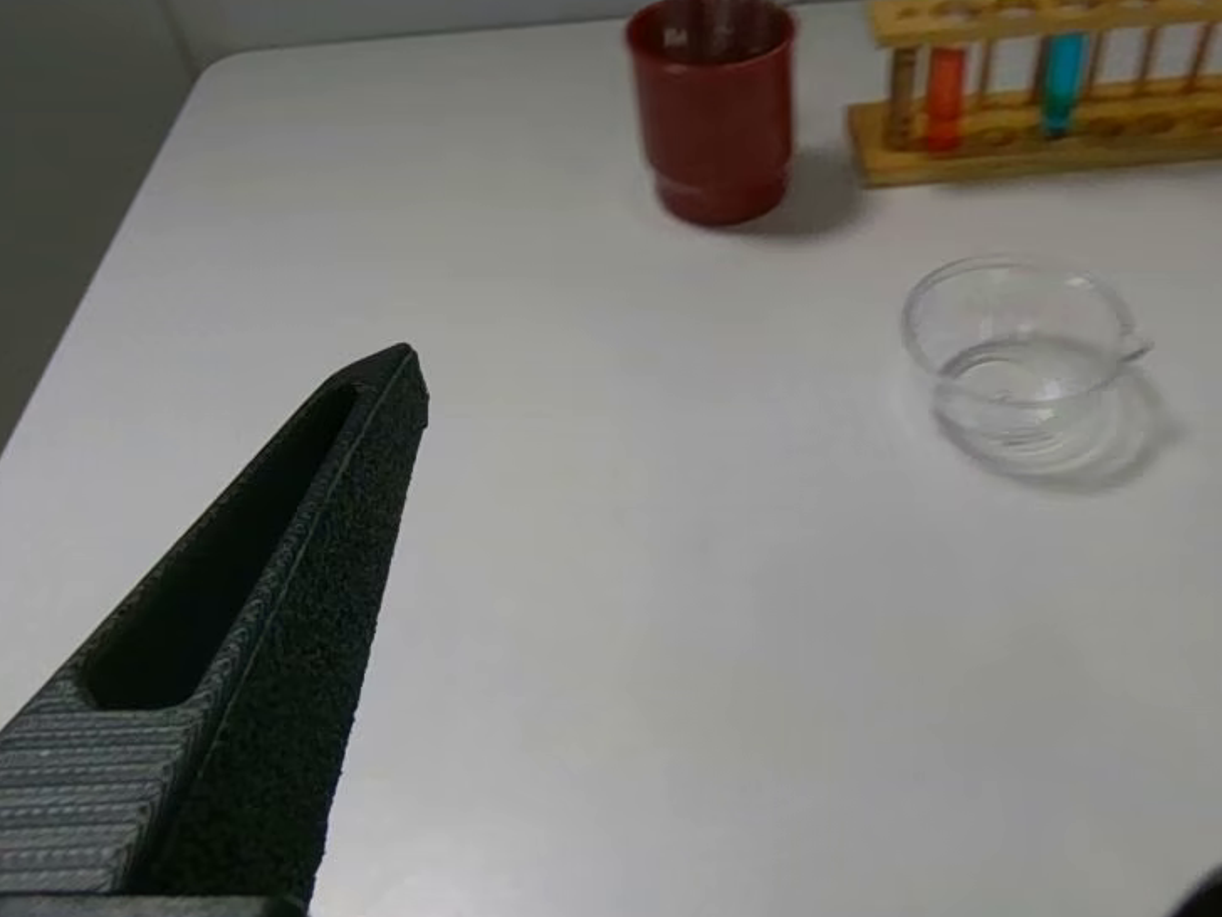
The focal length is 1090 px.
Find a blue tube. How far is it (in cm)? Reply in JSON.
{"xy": [1061, 79], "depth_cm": 54.3}
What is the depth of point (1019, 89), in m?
0.612
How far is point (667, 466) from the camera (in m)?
0.434
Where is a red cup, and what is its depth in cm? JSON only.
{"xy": [689, 93], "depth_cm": 48.8}
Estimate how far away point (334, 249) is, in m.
0.543
